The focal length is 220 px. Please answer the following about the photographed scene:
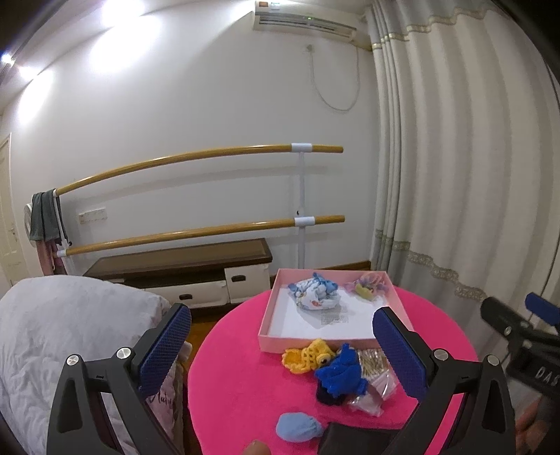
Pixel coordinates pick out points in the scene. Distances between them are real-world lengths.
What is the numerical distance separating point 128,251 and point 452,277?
2851 millimetres

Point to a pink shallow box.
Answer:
[268, 312]

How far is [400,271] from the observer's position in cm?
185.7

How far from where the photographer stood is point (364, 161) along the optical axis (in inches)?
80.54

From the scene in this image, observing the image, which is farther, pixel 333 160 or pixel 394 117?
pixel 333 160

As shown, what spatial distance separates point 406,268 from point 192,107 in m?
2.272

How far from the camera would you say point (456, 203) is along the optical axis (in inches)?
45.79

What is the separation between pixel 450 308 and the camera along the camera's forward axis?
1.268m

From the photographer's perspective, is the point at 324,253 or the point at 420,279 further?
the point at 324,253

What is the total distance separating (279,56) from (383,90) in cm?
95.5

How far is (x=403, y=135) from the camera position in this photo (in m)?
1.427

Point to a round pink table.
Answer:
(238, 392)

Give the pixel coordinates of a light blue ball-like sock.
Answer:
(298, 427)

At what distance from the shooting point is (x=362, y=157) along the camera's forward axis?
202.1 cm

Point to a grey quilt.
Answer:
(70, 333)

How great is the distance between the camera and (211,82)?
140.0 centimetres

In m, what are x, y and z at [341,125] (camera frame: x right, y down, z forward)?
(0.598, -1.115, 1.841)

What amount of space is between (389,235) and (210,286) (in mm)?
1662

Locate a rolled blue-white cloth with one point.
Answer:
(315,292)

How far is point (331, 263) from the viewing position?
2.434m

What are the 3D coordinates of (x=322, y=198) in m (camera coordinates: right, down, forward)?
(0.433, -0.434, 2.108)
